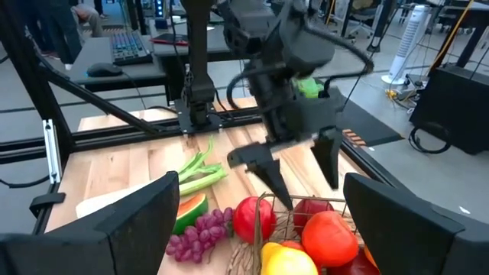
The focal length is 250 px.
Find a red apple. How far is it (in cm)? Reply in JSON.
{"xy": [308, 207], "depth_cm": 43.7}
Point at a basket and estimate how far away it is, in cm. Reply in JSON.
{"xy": [284, 233], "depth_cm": 47.3}
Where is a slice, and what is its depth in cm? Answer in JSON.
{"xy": [192, 208], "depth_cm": 47.3}
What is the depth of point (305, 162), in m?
0.663
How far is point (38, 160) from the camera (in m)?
0.652
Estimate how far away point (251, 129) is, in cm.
77.7
